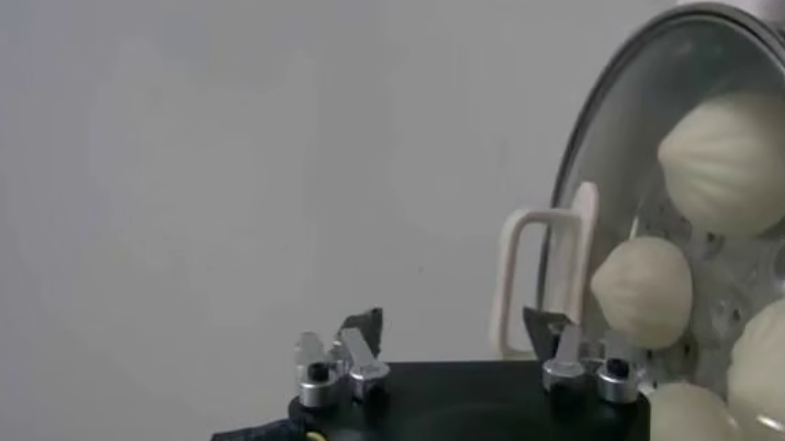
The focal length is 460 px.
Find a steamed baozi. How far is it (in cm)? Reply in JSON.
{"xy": [736, 162], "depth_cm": 23.2}
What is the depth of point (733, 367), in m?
0.193
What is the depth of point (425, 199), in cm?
58.7
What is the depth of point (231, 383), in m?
0.606
